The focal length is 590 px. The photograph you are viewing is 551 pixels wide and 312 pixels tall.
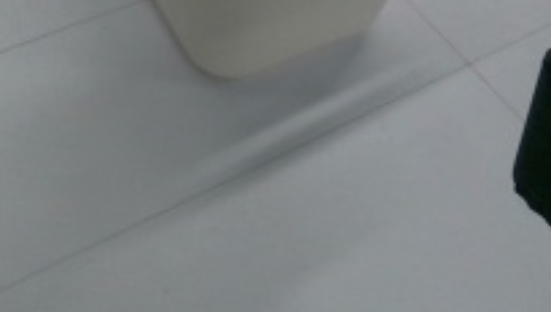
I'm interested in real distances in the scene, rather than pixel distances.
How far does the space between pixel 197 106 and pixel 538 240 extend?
132mm

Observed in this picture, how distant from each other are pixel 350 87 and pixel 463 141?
0.155ft

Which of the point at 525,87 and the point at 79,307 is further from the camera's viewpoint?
the point at 525,87

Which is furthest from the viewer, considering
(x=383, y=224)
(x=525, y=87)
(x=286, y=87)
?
(x=525, y=87)

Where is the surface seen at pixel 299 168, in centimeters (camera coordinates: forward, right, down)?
(21.9, 0.8, 0.4)

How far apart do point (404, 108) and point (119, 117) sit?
0.11 m

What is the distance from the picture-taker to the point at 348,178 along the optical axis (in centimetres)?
22.1

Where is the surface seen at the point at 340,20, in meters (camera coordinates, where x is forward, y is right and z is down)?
(0.229, 0.024, -0.053)

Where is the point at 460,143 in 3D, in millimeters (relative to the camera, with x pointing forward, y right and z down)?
(237, 70, -5)

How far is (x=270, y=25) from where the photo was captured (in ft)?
0.67

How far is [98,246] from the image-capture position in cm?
19.2

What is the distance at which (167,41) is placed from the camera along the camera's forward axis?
0.779 feet

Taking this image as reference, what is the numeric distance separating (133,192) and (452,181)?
0.386 feet

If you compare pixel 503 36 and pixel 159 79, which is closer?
pixel 159 79

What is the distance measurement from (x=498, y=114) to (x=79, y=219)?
168 millimetres

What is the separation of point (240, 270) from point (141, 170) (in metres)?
0.05

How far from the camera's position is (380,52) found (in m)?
0.25

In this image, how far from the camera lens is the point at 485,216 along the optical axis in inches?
8.80

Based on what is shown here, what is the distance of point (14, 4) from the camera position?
23.4 centimetres

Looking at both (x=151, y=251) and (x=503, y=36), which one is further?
(x=503, y=36)

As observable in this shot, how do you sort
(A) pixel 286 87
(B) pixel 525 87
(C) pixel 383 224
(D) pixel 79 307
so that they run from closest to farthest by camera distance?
(D) pixel 79 307, (C) pixel 383 224, (A) pixel 286 87, (B) pixel 525 87

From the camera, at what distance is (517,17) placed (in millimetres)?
275

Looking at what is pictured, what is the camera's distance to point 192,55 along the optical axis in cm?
22.4
